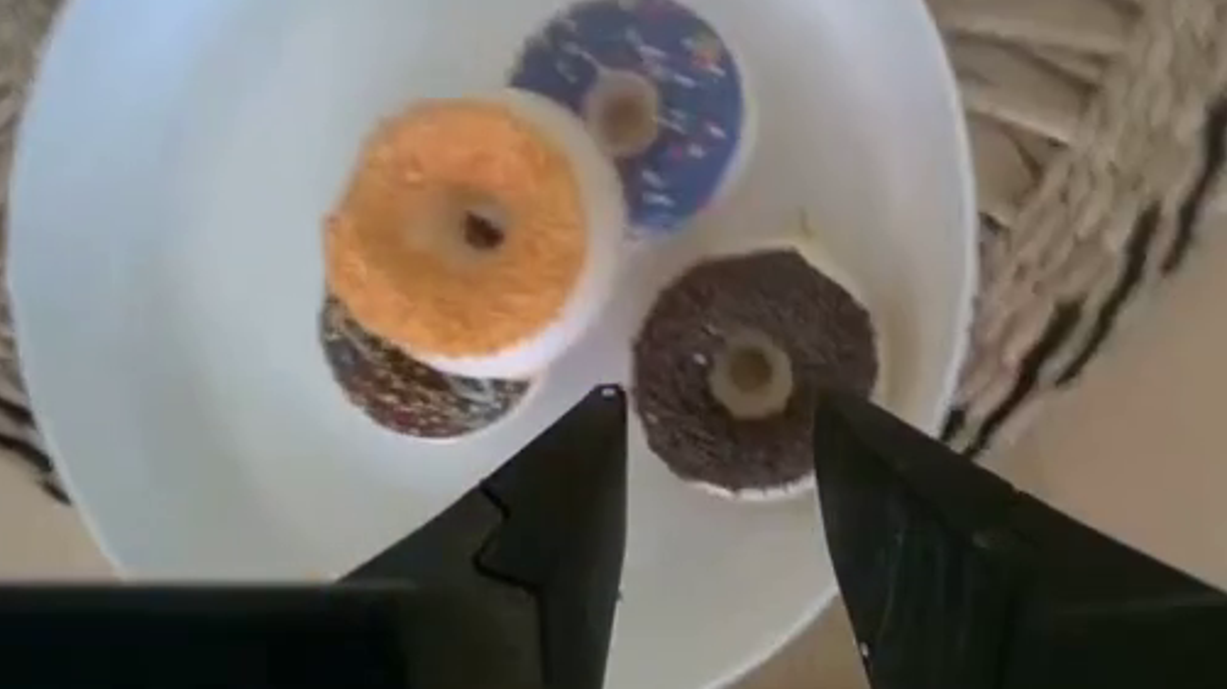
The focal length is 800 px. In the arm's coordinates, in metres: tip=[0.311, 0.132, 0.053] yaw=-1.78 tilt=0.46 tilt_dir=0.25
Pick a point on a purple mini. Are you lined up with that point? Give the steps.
Purple mini: pixel (626, 96)
Going straight down, the gripper lands at: (756, 413)
Gap right in the image ≈ -0.024 m
Gap up in the image ≈ 0.058 m
Image right, in the arm's axes = (cos(yaw), sin(yaw)) = (cos(-1.78), sin(-1.78)) = (-0.208, -0.978)
Image up, in the arm's axes = (-sin(yaw), cos(yaw)) = (0.978, -0.208)
Move = gap right · image right + gap up · image up = -0.024 · (-0.208, -0.978) + 0.058 · (0.978, -0.208) = (0.062, 0.011) m
Target = tip + move = (0.311, 0.132) + (0.062, 0.011) = (0.373, 0.143) m
Distance to move = √(0.062² + 0.011²) = 0.063 m
Lined up (within 0.02 m)? 0.063 ≥ 0.02, so no
